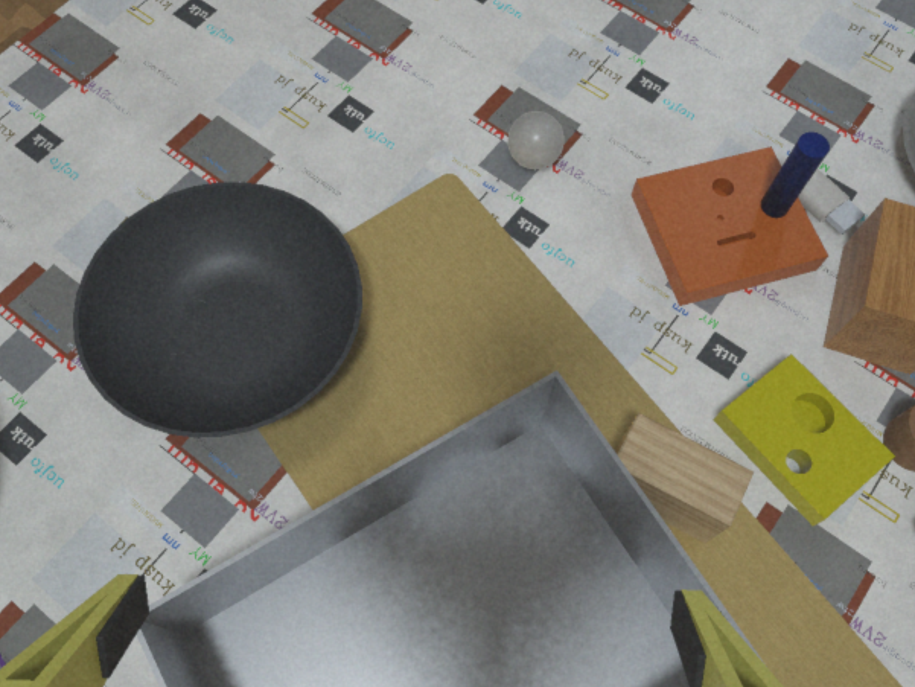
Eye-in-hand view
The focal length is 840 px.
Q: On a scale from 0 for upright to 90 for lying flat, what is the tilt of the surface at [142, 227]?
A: 28°
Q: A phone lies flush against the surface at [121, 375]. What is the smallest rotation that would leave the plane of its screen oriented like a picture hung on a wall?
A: 37°
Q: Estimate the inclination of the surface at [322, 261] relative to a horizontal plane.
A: 50°
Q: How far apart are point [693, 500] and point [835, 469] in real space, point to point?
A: 10.7 centimeters
